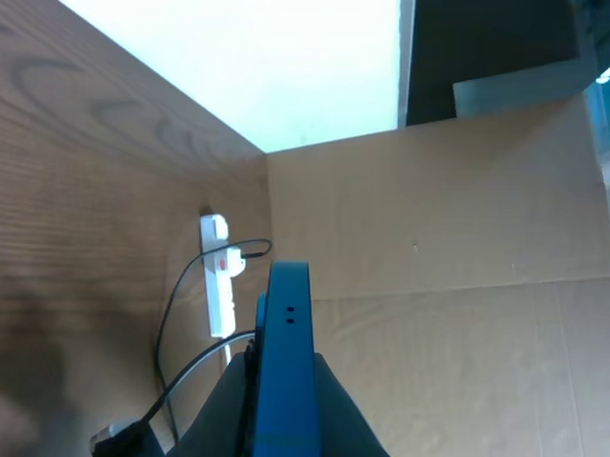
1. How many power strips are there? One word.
One
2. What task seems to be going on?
Possibly handling a plug near a power strip
3. Which one is less deep in the scene, the spot at (207, 259) or the spot at (353, 207)? Answer in JSON.
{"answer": "spot at (207, 259)"}
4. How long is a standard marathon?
About 42.2 kilometres
5. Distance to the spot at (128, 64) exceeds distance to the spot at (37, 26) by how much in cm? Answer in JSON.
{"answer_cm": 15.0}
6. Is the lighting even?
No, the white area at the top is overexposed while other parts are in shadow.
7. Could you estimate how far the spot @ (285, 349) is from the camera in cm? Answer in JSON.
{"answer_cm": 8.1}
8. Please identify which of the cardboard wall @ (469, 254) and the spot at (608, 174) is nearest the camera. Answer in JSON.
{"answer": "cardboard wall @ (469, 254)"}
